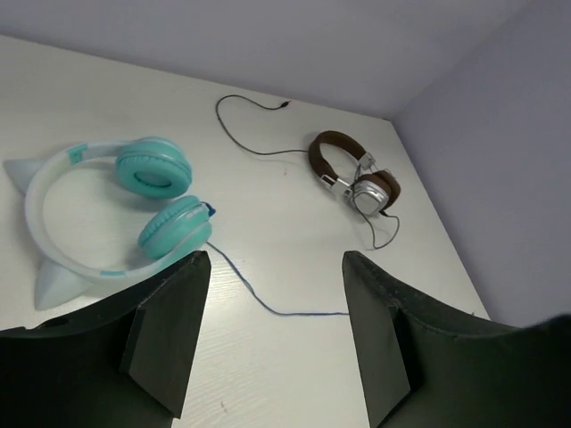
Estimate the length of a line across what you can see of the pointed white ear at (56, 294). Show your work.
Actual span: about 3.9 cm
Edges: (49, 307), (69, 271)
Apparent span = sqrt((69 - 49)^2 + (307 - 271)^2) = 41 px
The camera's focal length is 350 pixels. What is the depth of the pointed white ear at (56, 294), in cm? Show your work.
Distance from the camera = focal length * actual span / apparent span = 350 * 3.9 / 41 = 33.3 cm
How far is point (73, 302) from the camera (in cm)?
35.1
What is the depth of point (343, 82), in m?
0.765
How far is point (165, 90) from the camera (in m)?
0.556
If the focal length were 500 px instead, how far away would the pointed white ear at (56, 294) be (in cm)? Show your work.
Distance from the camera = focal length * actual span / apparent span = 500 * 3.9 / 41 = 47.6 cm
